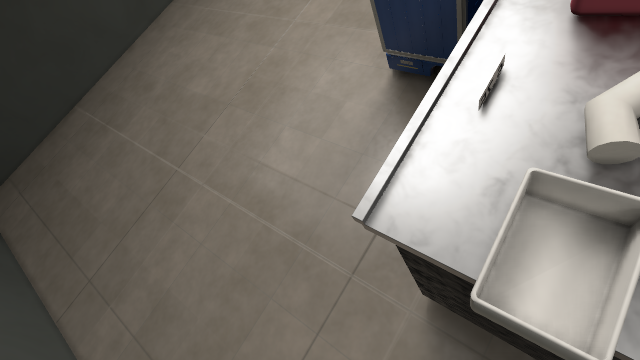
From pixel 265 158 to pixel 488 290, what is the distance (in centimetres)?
169.5

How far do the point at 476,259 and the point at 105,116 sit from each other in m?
3.410

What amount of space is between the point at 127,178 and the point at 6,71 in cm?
161.2

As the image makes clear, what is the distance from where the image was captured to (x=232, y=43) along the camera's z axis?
2915 millimetres

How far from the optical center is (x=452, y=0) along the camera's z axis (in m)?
1.442

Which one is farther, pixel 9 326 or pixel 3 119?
pixel 3 119

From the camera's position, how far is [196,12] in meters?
3.432

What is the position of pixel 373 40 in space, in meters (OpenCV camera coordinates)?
(0.364, -0.948, 2.301)

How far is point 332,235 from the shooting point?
5.648 feet

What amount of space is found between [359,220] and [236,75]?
2.254m

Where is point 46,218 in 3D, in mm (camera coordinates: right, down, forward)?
(-2156, 304, 2669)

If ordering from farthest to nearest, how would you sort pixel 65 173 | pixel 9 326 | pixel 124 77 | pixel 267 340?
1. pixel 124 77
2. pixel 65 173
3. pixel 9 326
4. pixel 267 340

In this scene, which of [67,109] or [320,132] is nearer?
[320,132]

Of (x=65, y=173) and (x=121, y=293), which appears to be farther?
(x=65, y=173)

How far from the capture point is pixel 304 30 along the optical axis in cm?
263.4

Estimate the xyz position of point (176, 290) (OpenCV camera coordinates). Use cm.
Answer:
(-80.6, 62.1, 190.2)

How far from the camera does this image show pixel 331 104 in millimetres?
2157

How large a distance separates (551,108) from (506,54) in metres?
0.194

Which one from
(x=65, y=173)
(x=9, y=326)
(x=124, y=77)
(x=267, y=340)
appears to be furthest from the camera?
(x=124, y=77)

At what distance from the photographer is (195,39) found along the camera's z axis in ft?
10.422

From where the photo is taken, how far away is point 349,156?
1.916 meters

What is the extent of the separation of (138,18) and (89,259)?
8.561 ft

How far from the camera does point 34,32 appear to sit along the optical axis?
9.765 feet
